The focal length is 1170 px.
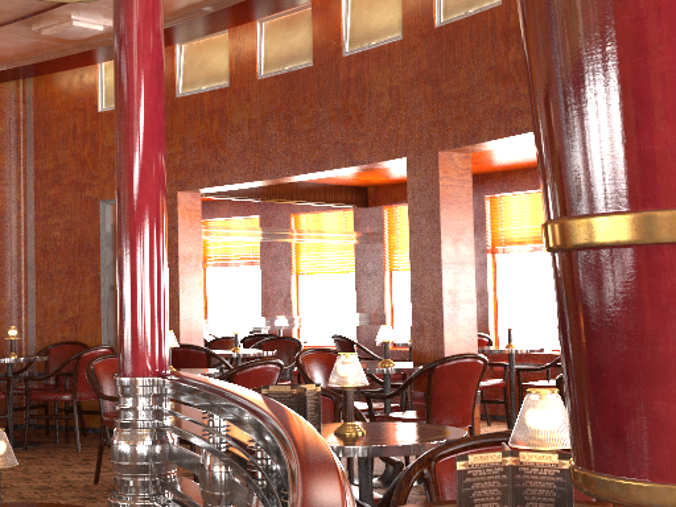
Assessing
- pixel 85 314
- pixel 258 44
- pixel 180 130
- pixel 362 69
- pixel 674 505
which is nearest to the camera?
pixel 674 505

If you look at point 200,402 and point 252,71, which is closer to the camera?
point 200,402

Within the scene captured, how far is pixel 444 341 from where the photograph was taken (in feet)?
24.2

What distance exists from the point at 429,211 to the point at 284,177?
5.32 ft

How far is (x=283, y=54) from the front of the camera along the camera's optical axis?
29.0 feet

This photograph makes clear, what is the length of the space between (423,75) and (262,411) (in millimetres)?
4920

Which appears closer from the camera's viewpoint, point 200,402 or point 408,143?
point 200,402

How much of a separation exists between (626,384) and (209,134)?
8.77 meters

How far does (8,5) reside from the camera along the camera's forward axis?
7.92 m

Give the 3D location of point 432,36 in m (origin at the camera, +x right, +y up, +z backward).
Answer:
(0.60, 1.39, -7.48)

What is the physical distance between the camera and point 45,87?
10.7m

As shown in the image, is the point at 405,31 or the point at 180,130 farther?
the point at 180,130

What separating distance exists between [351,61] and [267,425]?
571cm

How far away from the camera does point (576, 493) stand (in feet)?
9.01

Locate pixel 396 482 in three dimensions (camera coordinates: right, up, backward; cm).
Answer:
(15, -57, -297)

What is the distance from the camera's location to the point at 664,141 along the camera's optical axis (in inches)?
29.9

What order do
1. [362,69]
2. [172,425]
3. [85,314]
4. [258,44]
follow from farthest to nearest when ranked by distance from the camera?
[85,314] → [258,44] → [362,69] → [172,425]

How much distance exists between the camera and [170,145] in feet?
31.9

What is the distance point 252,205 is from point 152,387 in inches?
238

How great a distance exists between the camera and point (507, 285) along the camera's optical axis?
10.8 meters

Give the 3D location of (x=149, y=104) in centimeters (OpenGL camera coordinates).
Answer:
(-76, 60, -465)

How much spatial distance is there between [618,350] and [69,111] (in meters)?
10.2

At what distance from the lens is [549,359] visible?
1034 cm
